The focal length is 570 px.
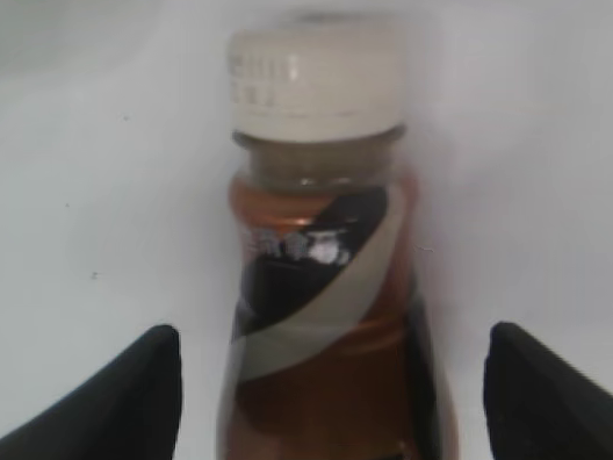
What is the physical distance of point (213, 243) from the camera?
0.157 metres

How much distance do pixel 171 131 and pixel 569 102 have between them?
94mm

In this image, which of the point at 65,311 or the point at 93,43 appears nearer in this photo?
the point at 93,43

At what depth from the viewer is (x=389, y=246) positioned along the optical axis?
103 millimetres

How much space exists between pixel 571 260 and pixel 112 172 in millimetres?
119

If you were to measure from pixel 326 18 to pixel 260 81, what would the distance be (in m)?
0.038

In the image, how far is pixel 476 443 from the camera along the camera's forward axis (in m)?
0.167

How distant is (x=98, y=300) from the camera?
0.571 feet

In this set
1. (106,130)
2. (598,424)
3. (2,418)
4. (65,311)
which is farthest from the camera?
(2,418)

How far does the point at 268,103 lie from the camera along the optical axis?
0.097 metres

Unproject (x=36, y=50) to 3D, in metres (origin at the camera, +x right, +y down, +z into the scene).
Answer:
(-0.067, -0.045, 0.143)

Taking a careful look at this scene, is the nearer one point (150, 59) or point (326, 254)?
point (326, 254)

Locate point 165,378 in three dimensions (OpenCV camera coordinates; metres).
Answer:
(-0.027, 0.028, 0.110)

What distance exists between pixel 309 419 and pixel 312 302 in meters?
0.023

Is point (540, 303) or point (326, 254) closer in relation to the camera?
point (326, 254)

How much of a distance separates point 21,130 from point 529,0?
12.9cm

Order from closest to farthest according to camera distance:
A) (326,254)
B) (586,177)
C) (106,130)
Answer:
(326,254) → (586,177) → (106,130)

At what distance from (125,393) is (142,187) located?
2.88 inches

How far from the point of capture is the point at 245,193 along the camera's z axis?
106 millimetres

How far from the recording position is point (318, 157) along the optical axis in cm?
9.6

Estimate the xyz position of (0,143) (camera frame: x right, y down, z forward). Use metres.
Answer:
(-0.083, -0.023, 0.157)

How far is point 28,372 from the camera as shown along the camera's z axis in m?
0.193

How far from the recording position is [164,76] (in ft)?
0.457
